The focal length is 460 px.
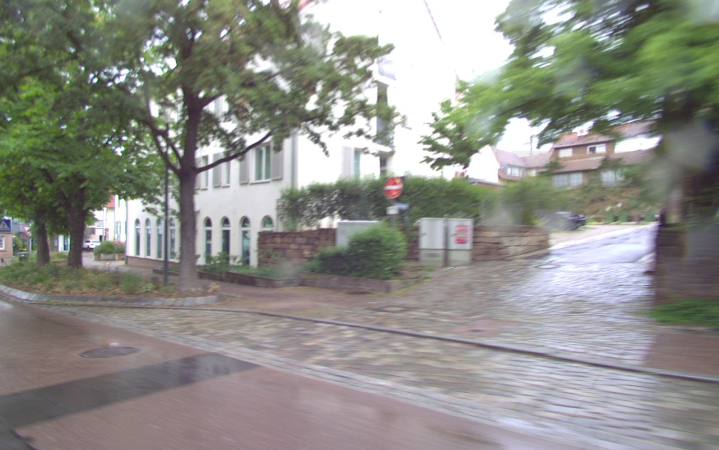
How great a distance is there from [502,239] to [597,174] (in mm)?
36351

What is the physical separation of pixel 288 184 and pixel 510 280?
947 cm

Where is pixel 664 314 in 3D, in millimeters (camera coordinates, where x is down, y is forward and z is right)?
(1504, 8128, 5260)

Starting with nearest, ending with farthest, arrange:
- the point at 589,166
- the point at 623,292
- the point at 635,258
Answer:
the point at 623,292 < the point at 635,258 < the point at 589,166

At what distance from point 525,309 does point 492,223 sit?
7042mm

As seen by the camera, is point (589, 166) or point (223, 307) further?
point (589, 166)

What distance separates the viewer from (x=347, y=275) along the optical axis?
1330 centimetres

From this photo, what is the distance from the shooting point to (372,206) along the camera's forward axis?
1577 centimetres

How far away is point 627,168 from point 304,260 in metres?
39.9

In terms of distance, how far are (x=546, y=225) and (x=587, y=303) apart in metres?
9.68

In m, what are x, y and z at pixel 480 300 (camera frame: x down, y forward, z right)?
(1.67, 10.47, 2.75)

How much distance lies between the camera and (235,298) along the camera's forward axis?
11375mm

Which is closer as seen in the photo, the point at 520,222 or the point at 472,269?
the point at 472,269

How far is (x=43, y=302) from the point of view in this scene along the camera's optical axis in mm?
11795

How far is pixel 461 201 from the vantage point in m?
16.0

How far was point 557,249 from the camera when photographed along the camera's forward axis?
1781cm

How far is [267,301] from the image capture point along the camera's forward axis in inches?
429

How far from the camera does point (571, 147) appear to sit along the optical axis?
48895mm

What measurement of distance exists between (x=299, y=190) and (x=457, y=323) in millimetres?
7332

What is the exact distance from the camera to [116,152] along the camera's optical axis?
1817 centimetres

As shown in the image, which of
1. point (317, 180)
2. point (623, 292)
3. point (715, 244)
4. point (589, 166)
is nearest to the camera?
point (715, 244)

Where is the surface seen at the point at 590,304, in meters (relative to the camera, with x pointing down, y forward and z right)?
(1.56, 9.41, 4.65)
